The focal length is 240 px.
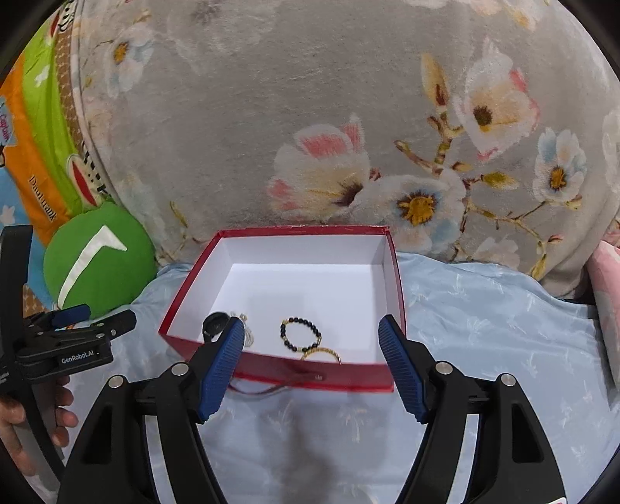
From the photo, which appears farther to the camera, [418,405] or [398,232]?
[398,232]

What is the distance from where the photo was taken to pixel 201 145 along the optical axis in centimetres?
35.2

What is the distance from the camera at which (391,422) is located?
23.7 cm

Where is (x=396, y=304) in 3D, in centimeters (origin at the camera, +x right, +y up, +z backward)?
(11.4, -6.0, -30.8)

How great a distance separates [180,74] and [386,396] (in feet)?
1.902

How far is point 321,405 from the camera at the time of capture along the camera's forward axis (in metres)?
0.271

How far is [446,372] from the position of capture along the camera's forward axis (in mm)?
69

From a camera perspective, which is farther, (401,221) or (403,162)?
(401,221)

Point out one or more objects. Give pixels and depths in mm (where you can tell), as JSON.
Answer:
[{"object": "red string", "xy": [272, 389]}, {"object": "big flowery blanket", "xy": [310, 97], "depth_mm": 279}]

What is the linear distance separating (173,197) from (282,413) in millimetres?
446

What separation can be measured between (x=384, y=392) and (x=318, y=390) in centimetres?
9.0

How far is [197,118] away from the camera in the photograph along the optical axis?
1.040ft

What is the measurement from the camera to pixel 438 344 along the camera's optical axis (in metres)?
0.322

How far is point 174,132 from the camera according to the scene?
0.334m

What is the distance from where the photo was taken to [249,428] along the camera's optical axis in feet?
0.798

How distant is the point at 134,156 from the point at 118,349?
399mm

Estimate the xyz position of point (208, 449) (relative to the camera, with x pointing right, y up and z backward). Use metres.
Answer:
(-0.129, -0.236, -0.210)

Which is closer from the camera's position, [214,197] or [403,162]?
[403,162]
